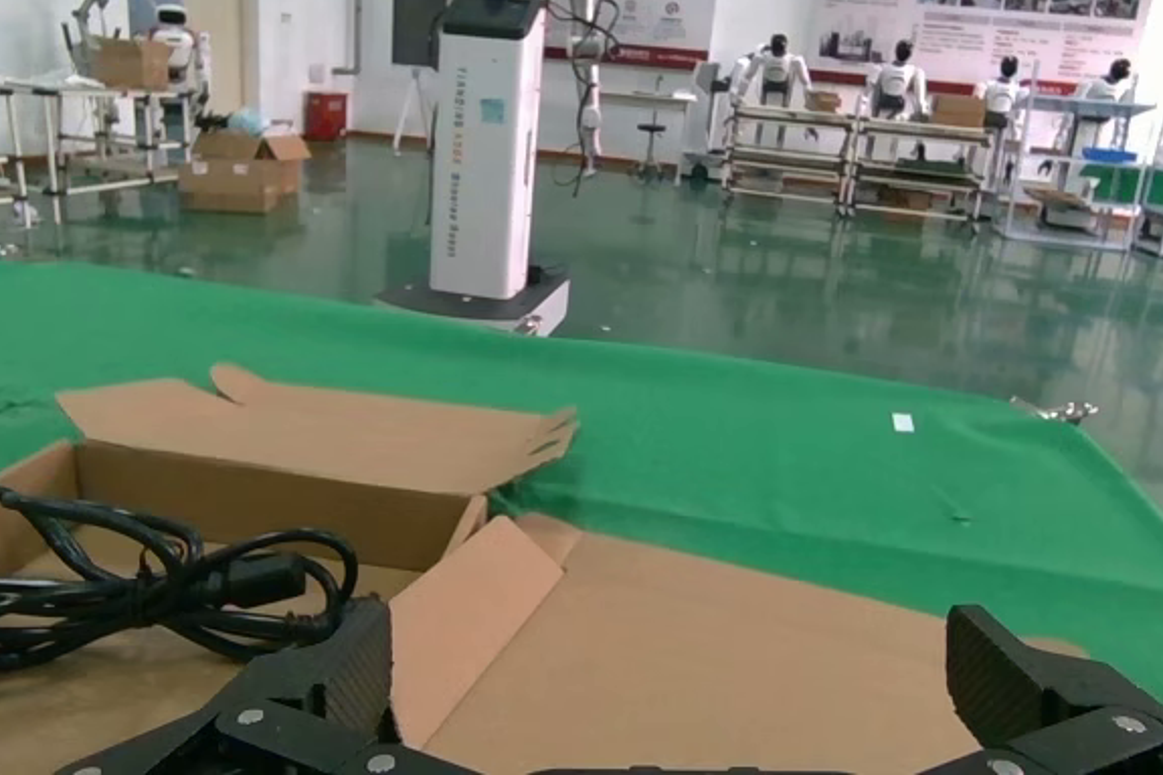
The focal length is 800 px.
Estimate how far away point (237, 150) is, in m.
4.889
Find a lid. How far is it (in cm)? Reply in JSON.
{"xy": [369, 440], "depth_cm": 55.0}
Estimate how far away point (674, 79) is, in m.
6.724
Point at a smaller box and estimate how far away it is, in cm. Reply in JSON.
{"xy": [126, 65], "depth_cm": 467.3}
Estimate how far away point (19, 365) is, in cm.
66.0
